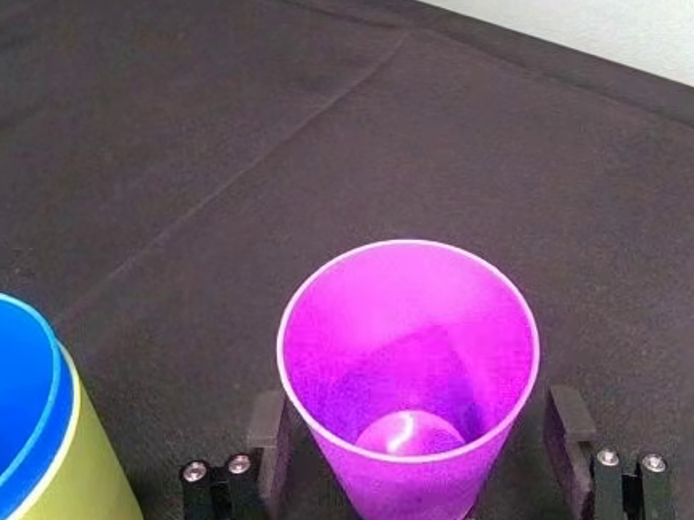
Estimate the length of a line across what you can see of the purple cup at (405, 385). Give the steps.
Actual size ≈ 6.1 cm
Edge pixels: (315, 439), (530, 312)
Apparent size = √((530 - 315)² + (439 - 312)²) = 250 px
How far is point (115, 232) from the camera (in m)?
0.30
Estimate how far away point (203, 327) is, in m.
0.26
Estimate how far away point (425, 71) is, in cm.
38.4
